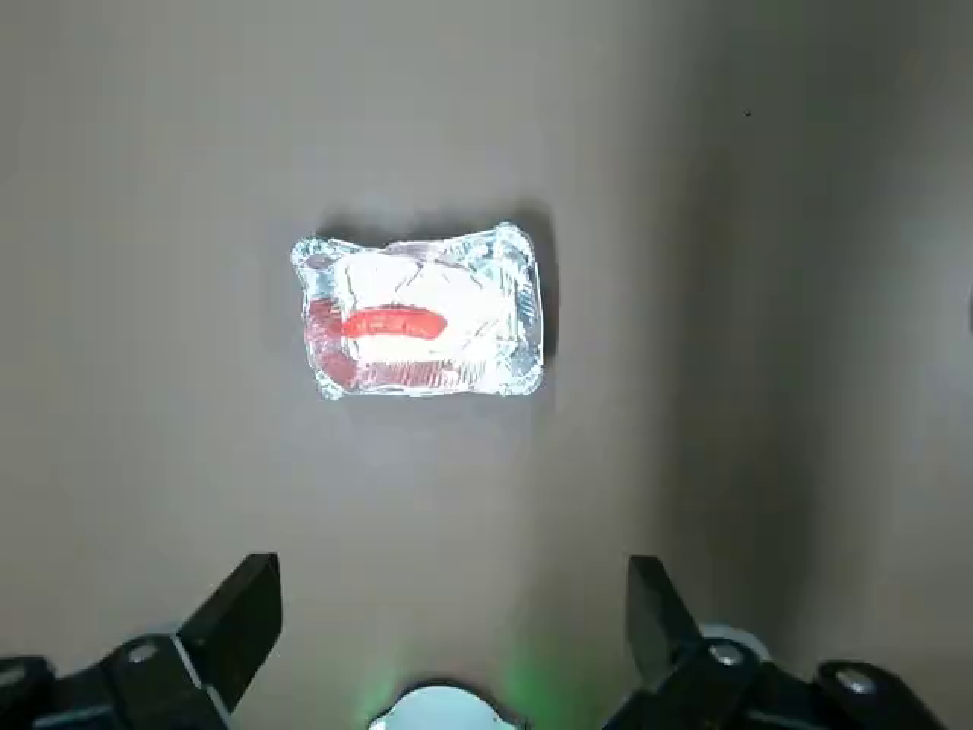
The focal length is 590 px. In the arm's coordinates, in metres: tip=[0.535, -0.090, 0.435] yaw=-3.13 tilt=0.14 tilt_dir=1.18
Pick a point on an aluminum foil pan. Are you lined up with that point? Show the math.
Aluminum foil pan: pixel (418, 311)
Where the gripper would land: (512, 313)
Error right in the picture ≈ -0.090 m
Error up in the picture ≈ 0.003 m
Picture right, in the arm's axes = (cos(yaw), sin(yaw)) = (cos(-3.13), sin(-3.13)) = (-1.000, -0.012)
Picture up, in the arm's axes = (-sin(yaw), cos(yaw)) = (0.012, -1.000)
Move = error right × picture right + error up × picture up = -0.090 × (-1.000, -0.012) + 0.003 × (0.012, -1.000) = (0.090, -0.002) m
Goal = tip + move = (0.535, -0.090) + (0.090, -0.002) = (0.625, -0.092) m
Distance to move = √(0.090² + (-0.002)²) = 0.090 m
Lined up (within 0.02 m)? 0.090 ≥ 0.02, so no
